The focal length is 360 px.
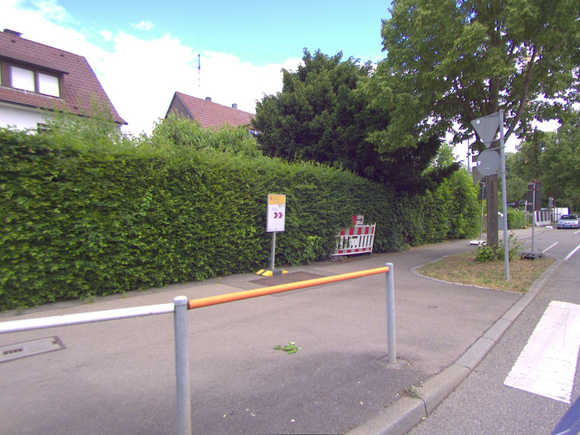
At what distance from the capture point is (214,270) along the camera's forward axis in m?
7.93

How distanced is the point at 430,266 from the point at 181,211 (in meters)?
6.48

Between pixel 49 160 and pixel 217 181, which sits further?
pixel 217 181

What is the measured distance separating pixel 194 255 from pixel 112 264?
5.01ft

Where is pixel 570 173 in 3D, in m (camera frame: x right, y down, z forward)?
(29.52, -4.45, 36.59)

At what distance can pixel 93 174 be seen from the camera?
6.12 meters

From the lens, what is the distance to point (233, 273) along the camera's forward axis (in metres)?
8.33

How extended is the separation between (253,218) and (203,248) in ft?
4.55

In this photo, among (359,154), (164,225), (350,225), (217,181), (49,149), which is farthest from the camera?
(359,154)

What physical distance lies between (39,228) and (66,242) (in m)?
0.41

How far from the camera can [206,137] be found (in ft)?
35.2

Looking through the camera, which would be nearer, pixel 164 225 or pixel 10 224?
pixel 10 224

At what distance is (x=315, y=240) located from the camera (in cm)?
1005

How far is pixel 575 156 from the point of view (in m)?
35.2

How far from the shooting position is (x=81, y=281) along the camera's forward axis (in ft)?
19.7

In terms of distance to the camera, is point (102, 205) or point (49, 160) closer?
point (49, 160)

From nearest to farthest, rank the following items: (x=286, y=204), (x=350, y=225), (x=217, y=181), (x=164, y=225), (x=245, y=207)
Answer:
1. (x=164, y=225)
2. (x=217, y=181)
3. (x=245, y=207)
4. (x=286, y=204)
5. (x=350, y=225)

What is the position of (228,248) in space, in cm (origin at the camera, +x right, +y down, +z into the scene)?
(-133, 66, 795)

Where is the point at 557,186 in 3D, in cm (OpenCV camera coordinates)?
(3386, -372, 4399)

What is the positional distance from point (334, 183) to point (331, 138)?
2.81m

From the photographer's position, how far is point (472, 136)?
1170 centimetres

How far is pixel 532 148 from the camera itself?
6638 centimetres

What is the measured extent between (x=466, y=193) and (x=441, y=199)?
2587 mm
